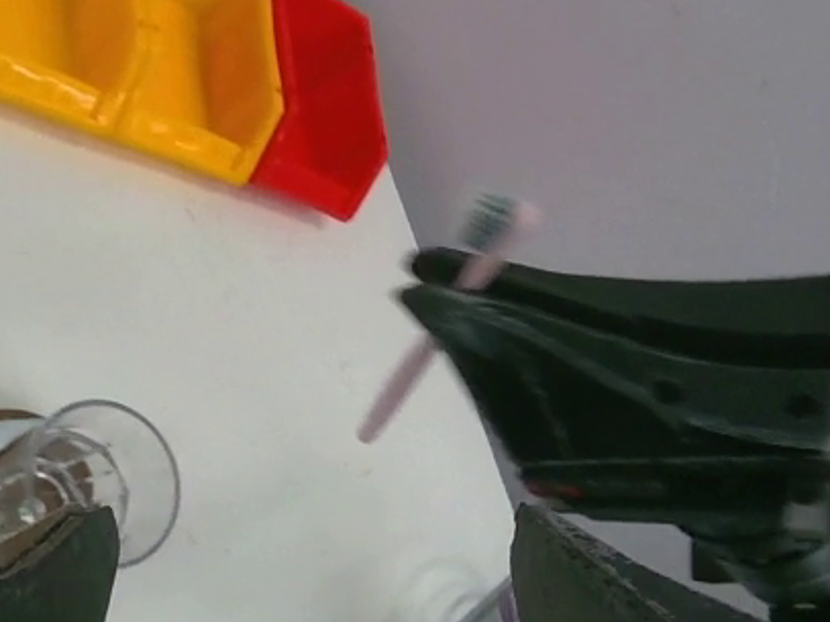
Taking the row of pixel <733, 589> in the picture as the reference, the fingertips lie above it.
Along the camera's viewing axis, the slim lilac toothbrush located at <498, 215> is 20.5 centimetres out.
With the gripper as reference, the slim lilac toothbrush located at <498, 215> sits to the right.
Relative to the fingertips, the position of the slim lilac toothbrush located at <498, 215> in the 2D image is higher.
